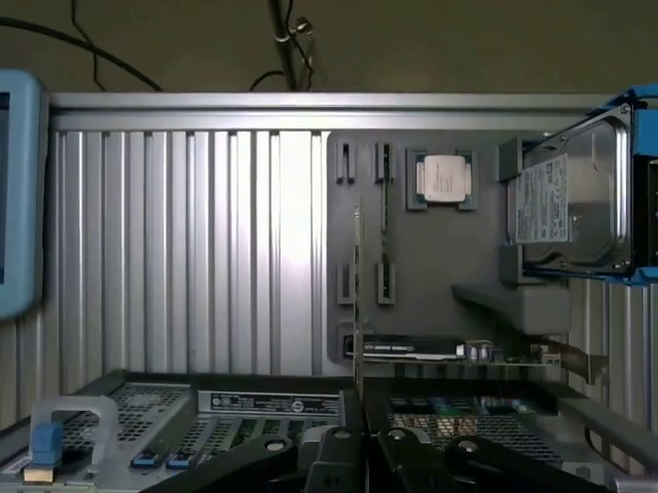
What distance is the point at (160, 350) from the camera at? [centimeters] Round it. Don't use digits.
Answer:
thirty-eight centimetres
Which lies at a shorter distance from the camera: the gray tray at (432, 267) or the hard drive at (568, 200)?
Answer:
the hard drive
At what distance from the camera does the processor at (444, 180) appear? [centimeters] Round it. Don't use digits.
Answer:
thirty-six centimetres
